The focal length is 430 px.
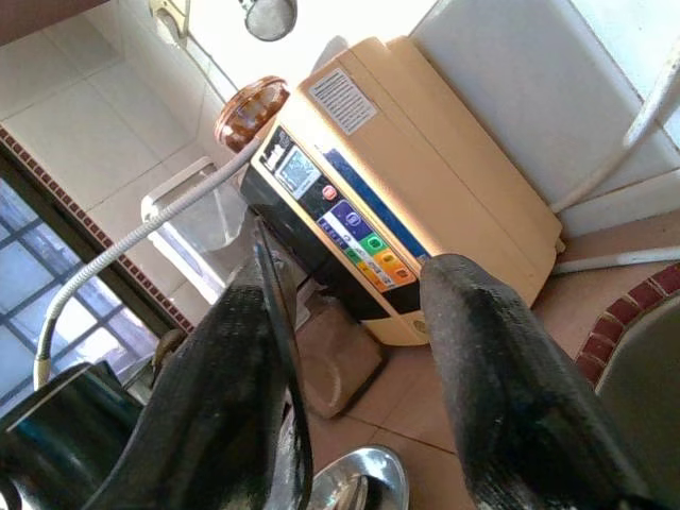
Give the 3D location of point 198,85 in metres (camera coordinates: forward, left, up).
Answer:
(0.820, 0.270, 0.313)

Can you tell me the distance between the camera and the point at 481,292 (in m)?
0.073

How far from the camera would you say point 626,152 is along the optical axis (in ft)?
1.176

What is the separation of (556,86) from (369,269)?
0.789 ft

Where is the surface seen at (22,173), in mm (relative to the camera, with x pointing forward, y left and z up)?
(887, 663, 153)

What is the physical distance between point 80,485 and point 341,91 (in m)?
0.486

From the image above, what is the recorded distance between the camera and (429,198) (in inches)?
14.20

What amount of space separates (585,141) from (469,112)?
0.113 meters

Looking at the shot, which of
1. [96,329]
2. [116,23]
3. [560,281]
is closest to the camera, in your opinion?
[560,281]

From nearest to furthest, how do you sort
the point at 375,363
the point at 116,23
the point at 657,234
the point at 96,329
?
the point at 657,234 → the point at 375,363 → the point at 116,23 → the point at 96,329

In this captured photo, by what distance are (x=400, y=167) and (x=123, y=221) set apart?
76.0 cm

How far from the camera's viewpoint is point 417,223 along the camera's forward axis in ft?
1.156

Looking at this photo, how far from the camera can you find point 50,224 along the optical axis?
0.892m

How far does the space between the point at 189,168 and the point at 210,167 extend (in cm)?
2.9

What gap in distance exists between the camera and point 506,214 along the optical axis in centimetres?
39.3

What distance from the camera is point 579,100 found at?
14.32 inches

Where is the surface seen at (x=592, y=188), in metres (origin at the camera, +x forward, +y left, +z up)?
(0.404, -0.248, 0.056)

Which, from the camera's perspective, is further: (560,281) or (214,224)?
(214,224)

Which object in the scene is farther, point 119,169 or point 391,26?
point 119,169

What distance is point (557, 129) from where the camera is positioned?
15.51 inches

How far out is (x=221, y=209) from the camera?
0.565 m

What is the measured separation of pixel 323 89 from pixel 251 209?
0.259 m

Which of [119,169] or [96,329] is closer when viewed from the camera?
[119,169]
